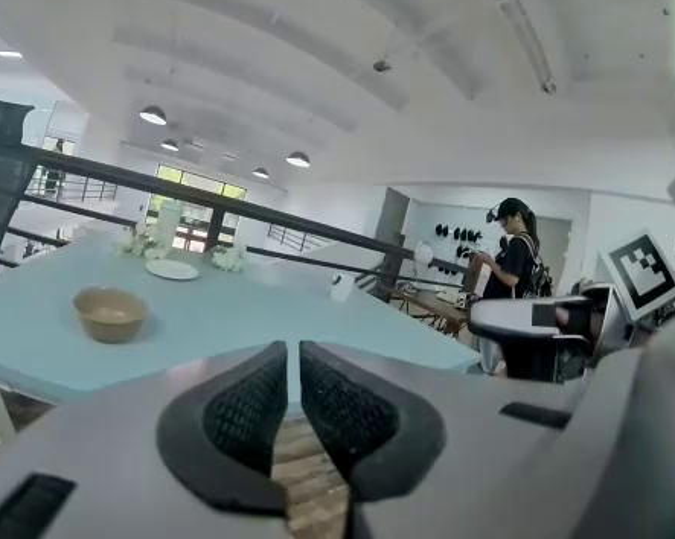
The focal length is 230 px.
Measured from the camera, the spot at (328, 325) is 0.60 m away.
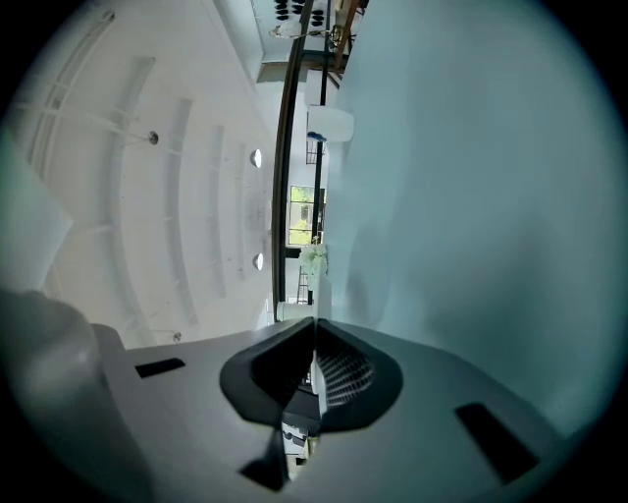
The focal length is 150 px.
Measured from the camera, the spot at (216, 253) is 3.93 m away.
